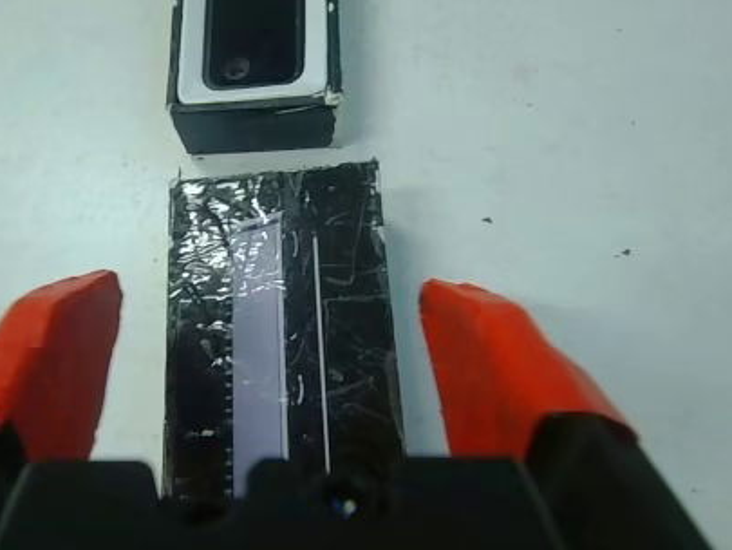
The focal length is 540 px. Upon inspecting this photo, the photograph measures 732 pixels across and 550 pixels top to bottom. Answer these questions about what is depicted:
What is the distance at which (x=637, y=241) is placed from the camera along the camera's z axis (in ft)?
0.538

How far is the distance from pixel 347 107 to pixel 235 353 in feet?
0.302

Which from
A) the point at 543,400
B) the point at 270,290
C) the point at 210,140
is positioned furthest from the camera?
the point at 210,140

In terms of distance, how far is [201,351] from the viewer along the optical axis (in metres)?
0.127

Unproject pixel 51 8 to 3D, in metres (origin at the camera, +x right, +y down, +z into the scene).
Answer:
(-0.116, -0.099, 0.197)

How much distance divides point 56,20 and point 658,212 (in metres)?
0.208

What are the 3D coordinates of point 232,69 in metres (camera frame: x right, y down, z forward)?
(-0.038, -0.058, 0.159)

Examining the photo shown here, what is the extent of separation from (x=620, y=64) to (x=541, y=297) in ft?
0.255

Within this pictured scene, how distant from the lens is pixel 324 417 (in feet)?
0.398

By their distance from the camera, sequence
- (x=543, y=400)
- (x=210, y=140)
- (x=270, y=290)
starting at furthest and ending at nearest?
(x=210, y=140) → (x=270, y=290) → (x=543, y=400)

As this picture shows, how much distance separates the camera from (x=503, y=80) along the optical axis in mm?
182

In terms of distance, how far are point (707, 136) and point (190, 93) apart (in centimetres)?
14.6

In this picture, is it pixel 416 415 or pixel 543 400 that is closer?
pixel 543 400

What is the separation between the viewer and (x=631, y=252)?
163 mm

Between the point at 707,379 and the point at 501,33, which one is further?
the point at 501,33

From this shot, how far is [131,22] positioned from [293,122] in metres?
0.084

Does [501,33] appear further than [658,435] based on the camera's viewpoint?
Yes

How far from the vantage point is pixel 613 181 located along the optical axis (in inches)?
6.71

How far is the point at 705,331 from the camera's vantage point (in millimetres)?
155

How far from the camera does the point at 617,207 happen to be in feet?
0.550

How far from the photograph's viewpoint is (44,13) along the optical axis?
196 millimetres

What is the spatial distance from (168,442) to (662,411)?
12.3 cm

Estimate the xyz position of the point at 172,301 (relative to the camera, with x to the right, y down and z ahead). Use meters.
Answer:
(-0.048, 0.006, 0.132)
